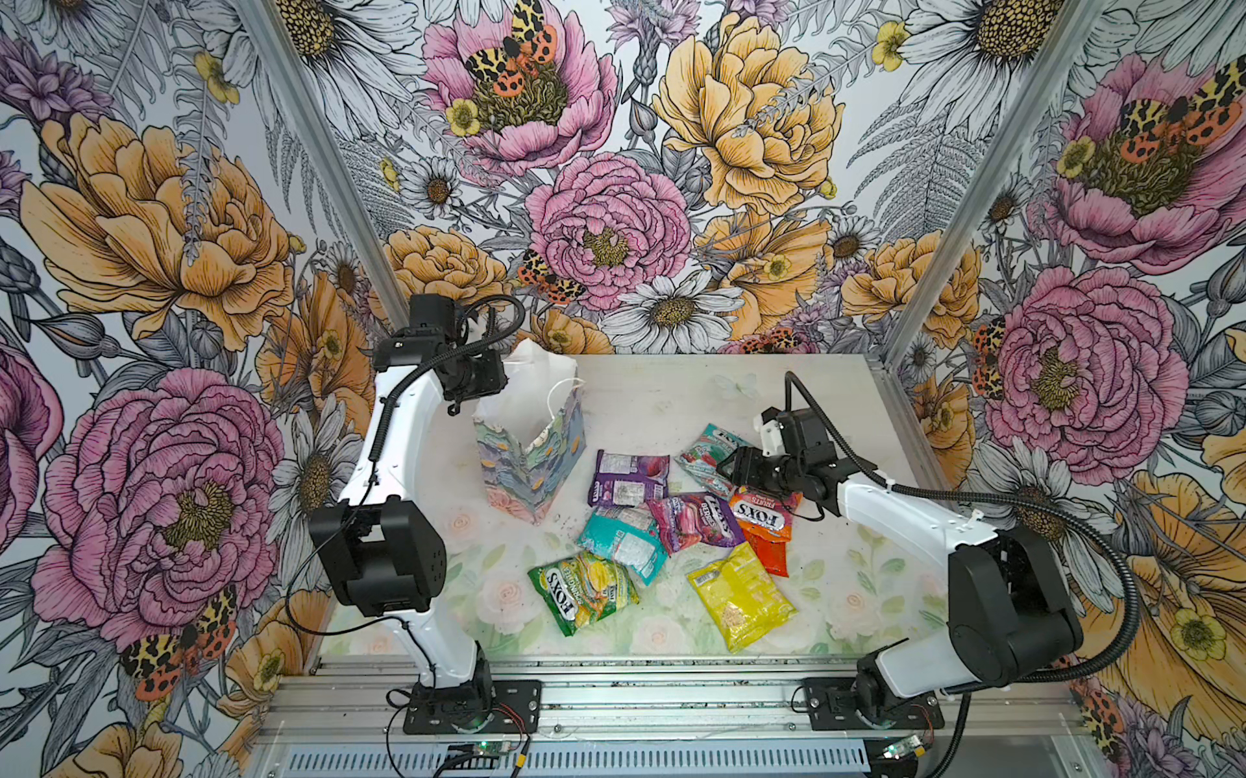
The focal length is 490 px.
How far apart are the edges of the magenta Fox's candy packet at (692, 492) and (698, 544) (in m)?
0.10
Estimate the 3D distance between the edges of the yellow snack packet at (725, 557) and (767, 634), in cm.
13.7
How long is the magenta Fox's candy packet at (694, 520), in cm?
16.4
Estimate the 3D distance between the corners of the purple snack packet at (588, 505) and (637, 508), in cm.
9.5
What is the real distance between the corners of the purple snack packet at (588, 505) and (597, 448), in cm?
12.9
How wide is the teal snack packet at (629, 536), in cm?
17.0
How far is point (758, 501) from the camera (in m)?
0.95
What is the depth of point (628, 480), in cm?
98.2
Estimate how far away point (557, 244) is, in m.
1.03
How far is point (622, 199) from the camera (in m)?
0.96
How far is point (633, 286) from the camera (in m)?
1.11
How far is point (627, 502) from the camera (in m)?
0.95
